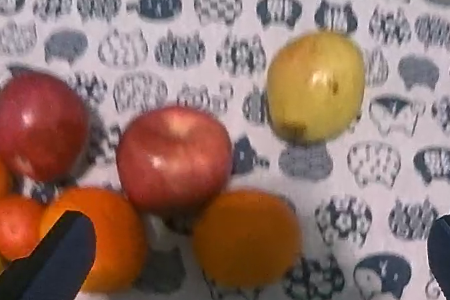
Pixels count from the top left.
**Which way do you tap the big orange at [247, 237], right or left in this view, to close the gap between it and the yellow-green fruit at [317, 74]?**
Right.

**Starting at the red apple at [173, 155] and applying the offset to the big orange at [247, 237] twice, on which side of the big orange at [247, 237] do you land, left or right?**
Right.

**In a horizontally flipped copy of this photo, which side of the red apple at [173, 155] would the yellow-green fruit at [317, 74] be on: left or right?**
Left.

